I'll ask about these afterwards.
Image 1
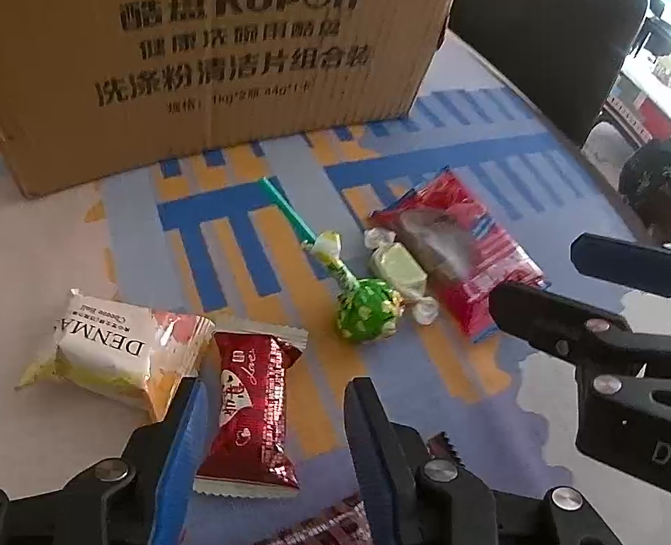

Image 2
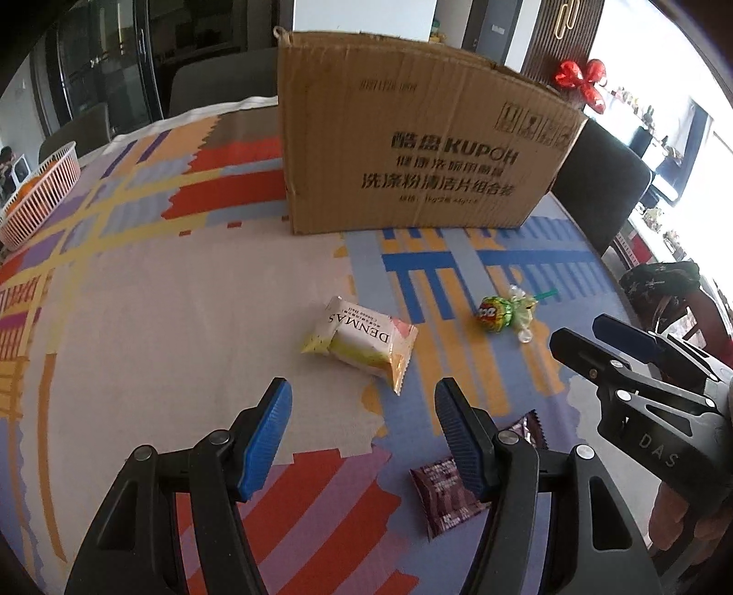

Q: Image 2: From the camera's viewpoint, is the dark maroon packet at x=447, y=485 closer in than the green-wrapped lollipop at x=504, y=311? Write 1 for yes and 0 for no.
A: 1
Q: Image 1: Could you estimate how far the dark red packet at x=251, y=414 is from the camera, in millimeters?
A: I'd estimate 131 millimeters.
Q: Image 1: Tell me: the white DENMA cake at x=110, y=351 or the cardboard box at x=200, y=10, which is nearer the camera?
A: The white DENMA cake is nearer.
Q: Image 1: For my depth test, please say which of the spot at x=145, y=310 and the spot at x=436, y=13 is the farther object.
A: The spot at x=436, y=13 is deeper.
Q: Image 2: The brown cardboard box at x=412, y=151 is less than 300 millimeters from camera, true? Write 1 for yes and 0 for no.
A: 1
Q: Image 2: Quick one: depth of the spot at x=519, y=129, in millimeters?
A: Roughly 146 millimeters from the viewpoint.
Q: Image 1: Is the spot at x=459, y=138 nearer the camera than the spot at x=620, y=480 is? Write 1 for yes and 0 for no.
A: 0
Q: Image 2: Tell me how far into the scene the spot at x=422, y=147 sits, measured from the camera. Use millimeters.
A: Close to 160 millimeters.
